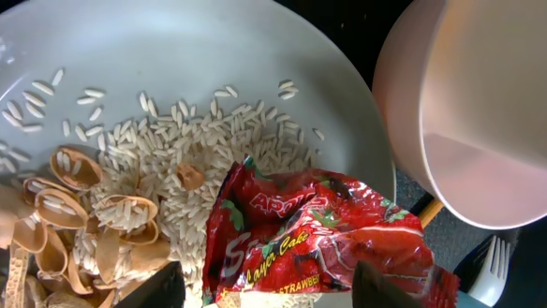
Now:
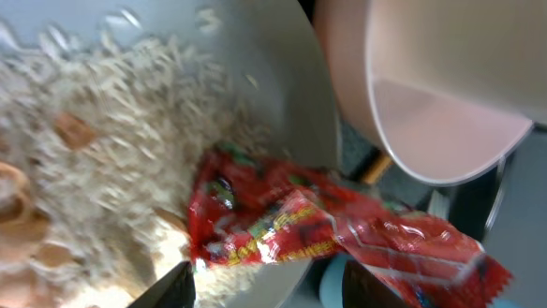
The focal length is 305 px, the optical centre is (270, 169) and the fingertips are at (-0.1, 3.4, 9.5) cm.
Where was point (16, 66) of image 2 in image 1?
[155, 130]
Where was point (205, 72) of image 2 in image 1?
[284, 130]
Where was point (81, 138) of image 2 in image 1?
[193, 181]
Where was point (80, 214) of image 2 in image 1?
[189, 239]
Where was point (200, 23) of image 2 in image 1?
[282, 93]
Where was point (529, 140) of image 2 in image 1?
out of view
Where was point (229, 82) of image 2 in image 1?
[302, 137]
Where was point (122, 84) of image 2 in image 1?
[222, 140]
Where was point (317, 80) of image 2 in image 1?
[375, 135]
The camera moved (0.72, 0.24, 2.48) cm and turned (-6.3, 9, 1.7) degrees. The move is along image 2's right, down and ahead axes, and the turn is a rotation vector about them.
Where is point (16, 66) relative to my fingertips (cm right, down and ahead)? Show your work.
Same point in image 1: (155, 130)
Lens distortion: small
Corrected for the turn = (155, 130) rotated by (6.3, -9, -1.7) degrees = (91, 95)
Parallax in x = 91 - 16 = 75 px
Pixels from centre = 91 - 270 = -179 px
Depth = (focal length × move right - pixels from centre × move ahead) / parallax = (305 × 0.72 - (-179) × 2.48) / 75 = (219.6 - (-443.92)) / 75 = 663.52 / 75 = 8.8 cm
Right of the camera = (x - centre x) × depth / focal length = (16 - 270) × 8.8 / 305 = -7.3 cm
Down from the camera = (y - centre y) × depth / focal length = (66 - 169) × 8.8 / 305 = -3.0 cm
Offset = (right, down, depth) - fingertips = (-7.3, -3.0, 8.8) - (-0.1, 3.4, 9.5) = (-7.2, -6.4, -0.7) cm
Between the fingers? no
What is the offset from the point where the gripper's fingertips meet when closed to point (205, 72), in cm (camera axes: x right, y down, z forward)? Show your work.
Same point in image 1: (284, 130)
Lens distortion: small
Corrected for the turn = (284, 130) rotated by (6.3, -9, -1.7) degrees = (234, 95)
Parallax in x = 234 - 205 = 29 px
Pixels from centre = 234 - 270 = -36 px
Depth = (focal length × move right - pixels from centre × move ahead) / parallax = (305 × 0.72 - (-36) × 2.48) / 29 = (219.6 - (-89.28)) / 29 = 308.88 / 29 = 10.7 cm
Right of the camera = (x - centre x) × depth / focal length = (205 - 270) × 10.7 / 305 = -2.3 cm
Down from the camera = (y - centre y) × depth / focal length = (72 - 169) × 10.7 / 305 = -3.4 cm
Offset = (right, down, depth) - fingertips = (-2.3, -3.4, 10.7) - (-0.1, 3.4, 9.5) = (-2.2, -6.8, 1.2) cm
Between the fingers? no
